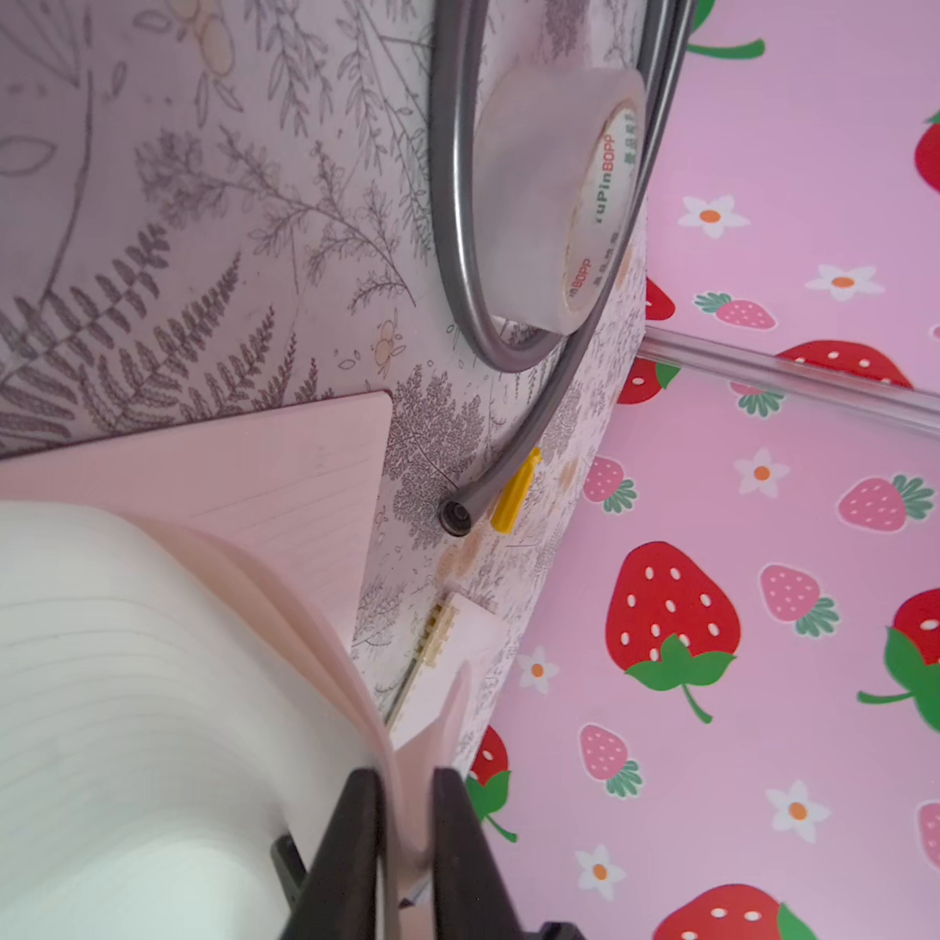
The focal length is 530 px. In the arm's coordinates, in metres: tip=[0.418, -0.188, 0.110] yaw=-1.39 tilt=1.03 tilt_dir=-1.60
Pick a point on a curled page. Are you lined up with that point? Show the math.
Curled page: at (49, 692)
Spot straight below the gripper: (361, 748)
Gap right in the picture ≈ -0.023 m
Gap up in the picture ≈ -0.016 m (measured in the arm's xy plane; from this camera angle, the point appears above the landing spot)
Picture right, in the arm's axes = (cos(yaw), sin(yaw)) = (cos(-1.39), sin(-1.39)) = (0.180, -0.984)
Picture up, in the arm's axes = (-sin(yaw), cos(yaw)) = (0.984, 0.180)
Move = gap right · picture right + gap up · picture up = -0.023 · (0.180, -0.984) + (-0.016) · (0.984, 0.180) = (-0.020, 0.020) m
Goal = tip + move = (0.418, -0.188) + (-0.020, 0.020) = (0.398, -0.168) m
Length of the move = √((-0.020)² + 0.020²) = 0.028 m
Lined up (within 0.02 m)? 0.028 ≥ 0.02, so no
